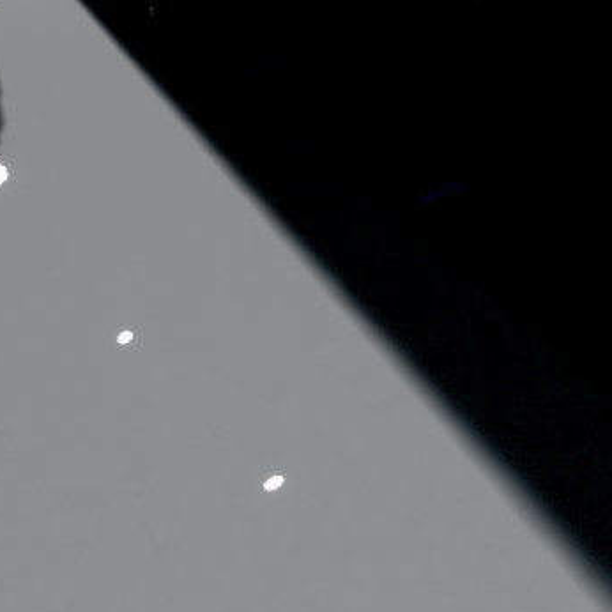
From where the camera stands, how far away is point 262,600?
6.35ft

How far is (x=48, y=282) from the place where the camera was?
3.32 metres

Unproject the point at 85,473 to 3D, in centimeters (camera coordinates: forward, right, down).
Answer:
(238, -89, 67)

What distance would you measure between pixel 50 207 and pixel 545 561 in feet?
11.7

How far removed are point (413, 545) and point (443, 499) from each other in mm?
192

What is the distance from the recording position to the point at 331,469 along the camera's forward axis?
2.21m

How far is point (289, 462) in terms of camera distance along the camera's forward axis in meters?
2.25

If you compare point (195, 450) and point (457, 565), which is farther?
point (195, 450)

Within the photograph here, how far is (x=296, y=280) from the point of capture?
9.71 ft

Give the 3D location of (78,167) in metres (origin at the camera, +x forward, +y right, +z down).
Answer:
(4.26, -1.74, -1.07)

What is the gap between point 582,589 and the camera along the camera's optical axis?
5.88ft

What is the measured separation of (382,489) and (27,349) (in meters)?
1.97

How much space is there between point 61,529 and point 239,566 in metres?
0.73

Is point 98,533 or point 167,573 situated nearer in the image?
point 167,573

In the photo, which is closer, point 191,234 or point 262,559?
point 262,559

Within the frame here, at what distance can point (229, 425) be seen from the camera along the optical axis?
2419 millimetres

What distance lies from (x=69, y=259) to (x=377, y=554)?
2499 millimetres

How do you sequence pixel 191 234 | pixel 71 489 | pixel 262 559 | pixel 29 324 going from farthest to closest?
pixel 191 234 → pixel 29 324 → pixel 71 489 → pixel 262 559

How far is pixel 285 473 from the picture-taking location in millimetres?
2227

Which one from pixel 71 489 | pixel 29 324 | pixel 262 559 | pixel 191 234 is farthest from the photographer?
pixel 191 234

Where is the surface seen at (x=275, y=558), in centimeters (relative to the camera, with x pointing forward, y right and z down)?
(202, -11, 85)

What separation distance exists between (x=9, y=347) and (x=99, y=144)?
7.00ft

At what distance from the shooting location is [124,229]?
3578 millimetres
